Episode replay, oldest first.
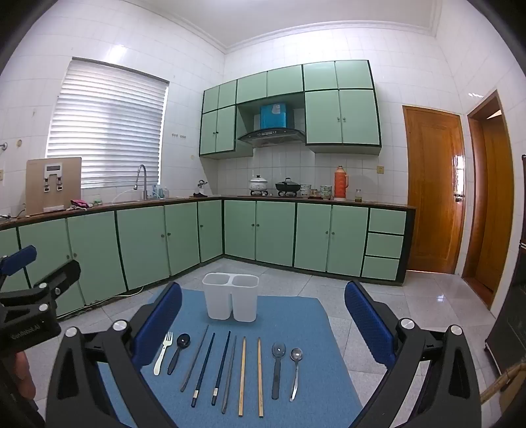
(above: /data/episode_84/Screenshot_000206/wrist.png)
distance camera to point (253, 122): 269 centimetres
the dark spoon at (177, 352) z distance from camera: 37 centimetres
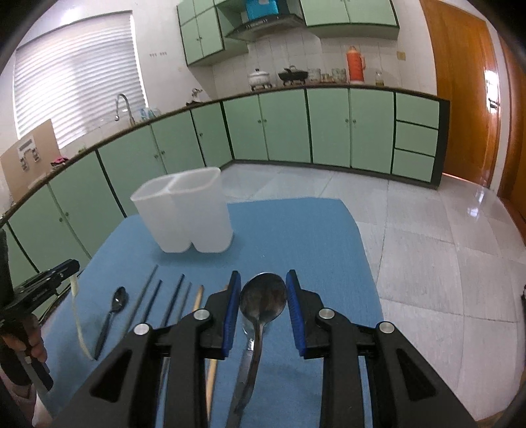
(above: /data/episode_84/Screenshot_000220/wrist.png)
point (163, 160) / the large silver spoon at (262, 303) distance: 170 centimetres
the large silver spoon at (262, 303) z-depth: 11 centimetres
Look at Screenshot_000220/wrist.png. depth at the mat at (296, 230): 35 centimetres
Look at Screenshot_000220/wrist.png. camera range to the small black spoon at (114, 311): 24 centimetres
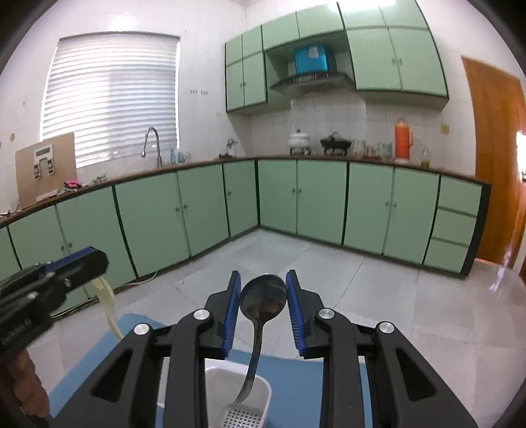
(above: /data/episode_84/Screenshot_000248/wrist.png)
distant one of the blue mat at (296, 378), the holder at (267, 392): The blue mat
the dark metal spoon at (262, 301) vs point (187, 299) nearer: The dark metal spoon at (262, 301)
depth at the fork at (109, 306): 11 centimetres
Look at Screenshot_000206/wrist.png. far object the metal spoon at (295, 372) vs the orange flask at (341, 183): The orange flask
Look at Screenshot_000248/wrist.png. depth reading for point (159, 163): 163 centimetres
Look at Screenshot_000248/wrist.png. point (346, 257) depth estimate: 155 centimetres
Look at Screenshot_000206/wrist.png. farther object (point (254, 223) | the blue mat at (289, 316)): Point (254, 223)
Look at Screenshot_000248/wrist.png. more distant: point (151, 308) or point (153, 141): Point (153, 141)
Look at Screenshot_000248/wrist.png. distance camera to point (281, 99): 194 centimetres
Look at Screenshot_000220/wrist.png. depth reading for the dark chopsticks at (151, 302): 26 centimetres
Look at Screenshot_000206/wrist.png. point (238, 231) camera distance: 242 centimetres
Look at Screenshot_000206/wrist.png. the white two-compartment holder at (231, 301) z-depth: 53 centimetres
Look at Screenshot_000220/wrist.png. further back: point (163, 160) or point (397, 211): Point (163, 160)
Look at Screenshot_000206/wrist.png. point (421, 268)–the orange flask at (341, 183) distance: 156 centimetres
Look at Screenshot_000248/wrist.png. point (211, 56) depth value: 176 centimetres
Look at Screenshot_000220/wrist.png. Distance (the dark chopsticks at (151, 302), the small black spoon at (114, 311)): 8 centimetres
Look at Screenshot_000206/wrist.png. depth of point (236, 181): 298 centimetres
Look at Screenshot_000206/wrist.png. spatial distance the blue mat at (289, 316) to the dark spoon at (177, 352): 34 centimetres
